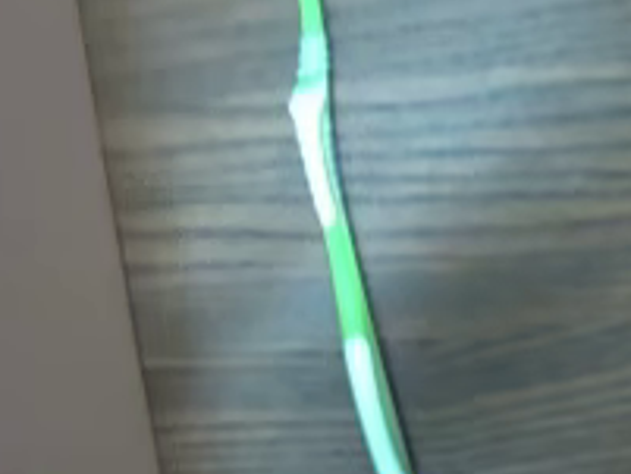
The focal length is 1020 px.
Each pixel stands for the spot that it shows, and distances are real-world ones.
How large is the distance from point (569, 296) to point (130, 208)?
12.6cm

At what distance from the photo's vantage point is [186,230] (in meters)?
0.29

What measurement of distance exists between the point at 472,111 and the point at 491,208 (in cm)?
2.8

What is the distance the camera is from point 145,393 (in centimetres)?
29.8

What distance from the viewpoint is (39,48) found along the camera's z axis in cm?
26.5

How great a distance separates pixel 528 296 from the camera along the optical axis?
28.2 centimetres

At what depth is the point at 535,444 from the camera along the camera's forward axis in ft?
0.93

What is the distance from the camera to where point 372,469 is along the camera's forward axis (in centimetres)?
29.0

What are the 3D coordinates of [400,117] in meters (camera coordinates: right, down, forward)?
(0.025, -0.034, 0.285)

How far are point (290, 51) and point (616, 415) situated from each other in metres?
0.14

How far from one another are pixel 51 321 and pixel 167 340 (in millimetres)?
55

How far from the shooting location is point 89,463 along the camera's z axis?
9.93 inches

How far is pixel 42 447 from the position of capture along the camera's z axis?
0.23 m

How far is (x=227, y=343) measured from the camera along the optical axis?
294mm

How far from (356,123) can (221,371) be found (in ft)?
0.26

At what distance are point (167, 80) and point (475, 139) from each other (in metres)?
0.09

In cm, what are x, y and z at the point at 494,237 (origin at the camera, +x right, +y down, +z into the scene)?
(5.1, 0.0, 28.3)

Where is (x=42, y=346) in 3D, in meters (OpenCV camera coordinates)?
(-0.059, 0.024, 0.238)
